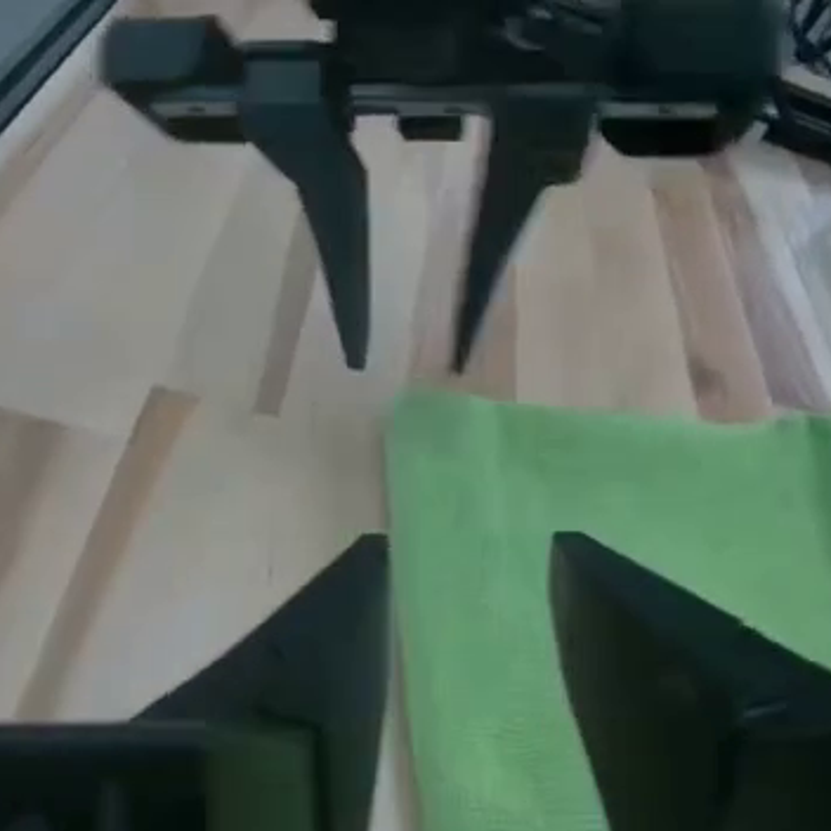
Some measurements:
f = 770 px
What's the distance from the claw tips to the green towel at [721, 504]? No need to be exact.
24 cm.
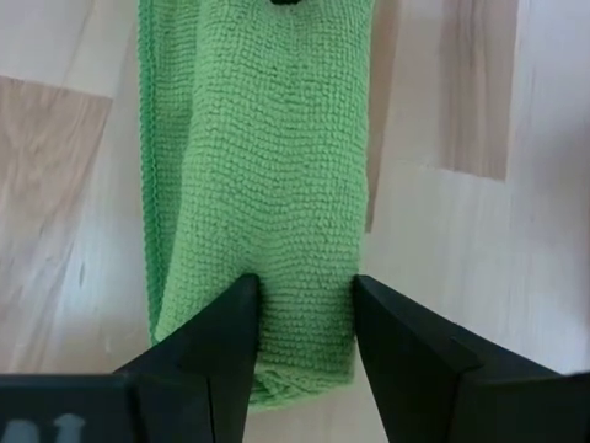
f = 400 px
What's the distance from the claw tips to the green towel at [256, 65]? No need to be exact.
6 cm.
